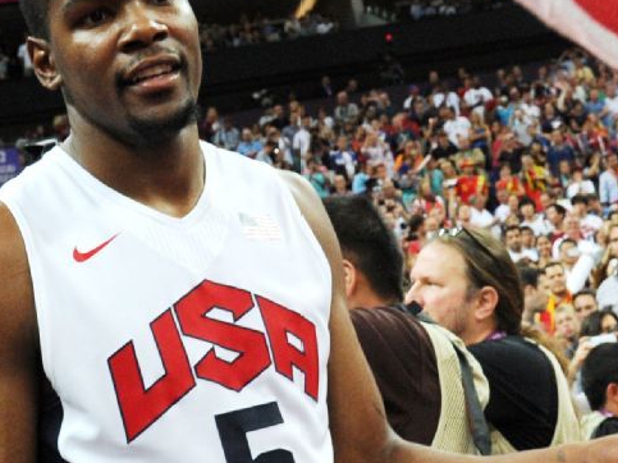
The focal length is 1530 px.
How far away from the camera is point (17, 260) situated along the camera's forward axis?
2.08m

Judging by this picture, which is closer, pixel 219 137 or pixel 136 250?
pixel 136 250

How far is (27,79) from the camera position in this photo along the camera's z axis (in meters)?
30.4

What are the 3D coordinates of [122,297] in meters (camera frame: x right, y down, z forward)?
(-0.25, 0.09, 2.06)

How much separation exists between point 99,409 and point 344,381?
450 millimetres

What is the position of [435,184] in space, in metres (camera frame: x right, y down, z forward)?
(1.79, -0.66, 21.64)

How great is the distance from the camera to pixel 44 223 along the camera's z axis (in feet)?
6.96

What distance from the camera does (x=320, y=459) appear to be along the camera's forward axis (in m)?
2.12

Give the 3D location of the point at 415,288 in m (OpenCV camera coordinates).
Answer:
(0.32, 0.17, 4.65)

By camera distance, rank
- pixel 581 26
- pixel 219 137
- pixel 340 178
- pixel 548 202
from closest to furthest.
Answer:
pixel 581 26 < pixel 548 202 < pixel 340 178 < pixel 219 137

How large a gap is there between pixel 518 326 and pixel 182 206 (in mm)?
2457

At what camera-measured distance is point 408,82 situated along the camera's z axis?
29775mm

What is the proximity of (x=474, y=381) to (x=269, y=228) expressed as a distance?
1.78m

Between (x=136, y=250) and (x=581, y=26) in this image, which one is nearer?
(x=581, y=26)

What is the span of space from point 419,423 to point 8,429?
1.84m

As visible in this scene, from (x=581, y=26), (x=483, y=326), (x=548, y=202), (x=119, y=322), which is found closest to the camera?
(x=581, y=26)

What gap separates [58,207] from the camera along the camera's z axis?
215cm

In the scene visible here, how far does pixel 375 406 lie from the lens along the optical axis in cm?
236

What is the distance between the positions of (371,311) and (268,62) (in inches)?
1050

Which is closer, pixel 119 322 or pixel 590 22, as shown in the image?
pixel 590 22

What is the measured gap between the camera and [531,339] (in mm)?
4591

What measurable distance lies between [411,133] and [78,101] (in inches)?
912

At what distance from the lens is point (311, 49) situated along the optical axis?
30.2m
